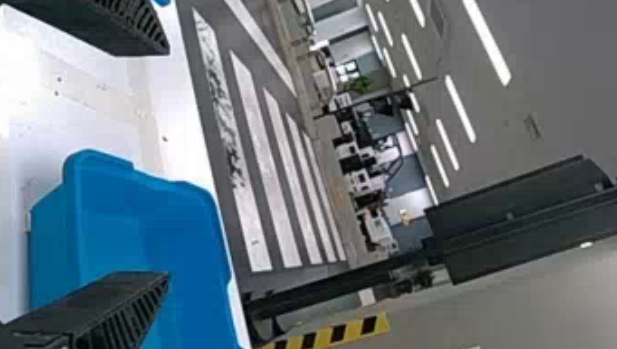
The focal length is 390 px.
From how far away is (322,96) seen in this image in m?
6.992

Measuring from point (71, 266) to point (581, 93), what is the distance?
12.059ft

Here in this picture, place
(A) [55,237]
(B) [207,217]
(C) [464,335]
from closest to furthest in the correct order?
1. (A) [55,237]
2. (B) [207,217]
3. (C) [464,335]

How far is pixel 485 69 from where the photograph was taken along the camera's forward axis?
15.876ft

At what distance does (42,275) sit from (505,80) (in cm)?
484.3

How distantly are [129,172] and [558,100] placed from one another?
12.908 ft

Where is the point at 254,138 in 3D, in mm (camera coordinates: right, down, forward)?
(-512, -346, 3722)

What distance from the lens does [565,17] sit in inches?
113.38

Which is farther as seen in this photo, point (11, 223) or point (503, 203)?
point (503, 203)

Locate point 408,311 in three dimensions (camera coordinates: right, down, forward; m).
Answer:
(0.577, 0.795, 2.290)

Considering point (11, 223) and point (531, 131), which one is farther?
point (531, 131)

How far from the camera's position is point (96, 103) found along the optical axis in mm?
480

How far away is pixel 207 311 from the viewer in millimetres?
482

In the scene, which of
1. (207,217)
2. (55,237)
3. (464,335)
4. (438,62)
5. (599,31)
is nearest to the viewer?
(55,237)

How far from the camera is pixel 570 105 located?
3265 mm

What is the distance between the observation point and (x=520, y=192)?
64.40 inches

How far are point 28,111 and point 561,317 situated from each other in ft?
8.129

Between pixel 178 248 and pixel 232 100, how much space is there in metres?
3.114

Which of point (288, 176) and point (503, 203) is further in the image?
point (288, 176)

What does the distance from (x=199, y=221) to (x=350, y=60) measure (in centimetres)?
680.9

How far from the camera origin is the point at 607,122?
284.7 cm

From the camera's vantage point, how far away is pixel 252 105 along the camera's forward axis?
4047 millimetres

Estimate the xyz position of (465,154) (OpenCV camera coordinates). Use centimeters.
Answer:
(260.3, -33.3, 644.9)
